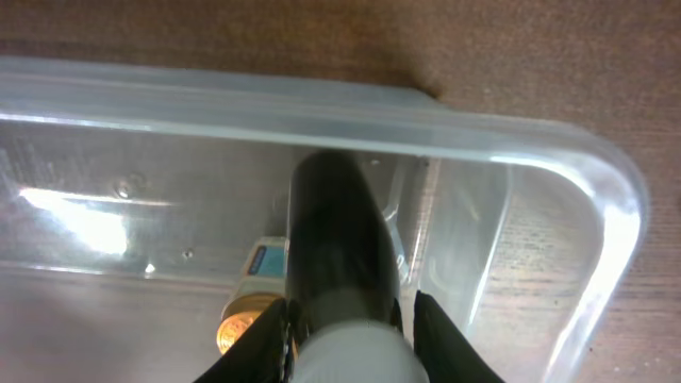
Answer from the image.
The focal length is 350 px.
(1) Tell me the distance between the camera and the point at (448, 242).
Solution: about 0.178 m
(2) Range to the point at (221, 155)?
Solution: about 0.163 m
(3) What's the camera depth reading for the point at (633, 198)?
Solution: about 0.163 m
(4) Estimate the real-world distance between the point at (221, 155) and the point at (27, 194).
Solution: about 0.108 m
(5) what is distance of the point at (108, 238) to the camera
Solution: about 0.186 m
